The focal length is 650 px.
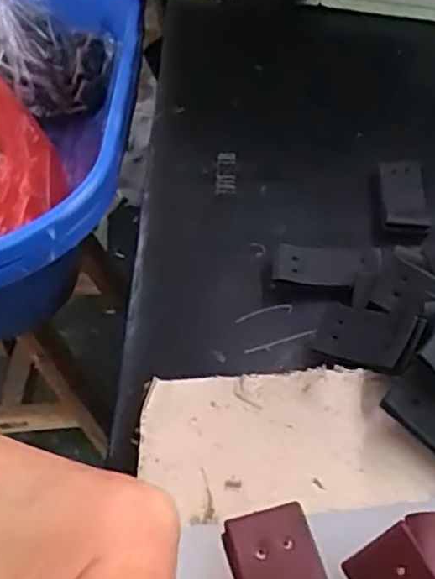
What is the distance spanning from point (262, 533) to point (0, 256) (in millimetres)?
294

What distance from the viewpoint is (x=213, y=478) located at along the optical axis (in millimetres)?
263

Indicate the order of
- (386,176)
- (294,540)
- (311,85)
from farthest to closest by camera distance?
(311,85), (386,176), (294,540)

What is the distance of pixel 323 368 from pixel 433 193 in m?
0.174

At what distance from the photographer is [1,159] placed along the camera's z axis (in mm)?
528

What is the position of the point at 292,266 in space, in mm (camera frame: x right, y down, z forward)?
(43, -13, 363)

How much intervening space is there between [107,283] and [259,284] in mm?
739

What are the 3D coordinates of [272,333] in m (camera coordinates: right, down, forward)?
(0.030, 0.024, 0.345)

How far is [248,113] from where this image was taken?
0.578 metres

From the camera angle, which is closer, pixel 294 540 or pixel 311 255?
pixel 294 540

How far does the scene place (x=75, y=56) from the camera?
767mm

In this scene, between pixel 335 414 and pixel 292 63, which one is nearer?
pixel 335 414

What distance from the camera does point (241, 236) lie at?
1.297 ft

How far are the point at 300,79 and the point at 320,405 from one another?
1.070 feet

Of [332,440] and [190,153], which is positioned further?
[190,153]

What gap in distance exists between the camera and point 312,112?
0.547 metres

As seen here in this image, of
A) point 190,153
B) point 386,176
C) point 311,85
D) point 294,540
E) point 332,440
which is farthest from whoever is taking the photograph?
point 311,85

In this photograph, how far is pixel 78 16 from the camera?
81.6cm

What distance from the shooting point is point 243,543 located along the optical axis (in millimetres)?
213

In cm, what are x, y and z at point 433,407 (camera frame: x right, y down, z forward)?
(8.9, 4.8, 25.6)

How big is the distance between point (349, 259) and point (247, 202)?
0.288ft

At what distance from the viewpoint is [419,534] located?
0.209m
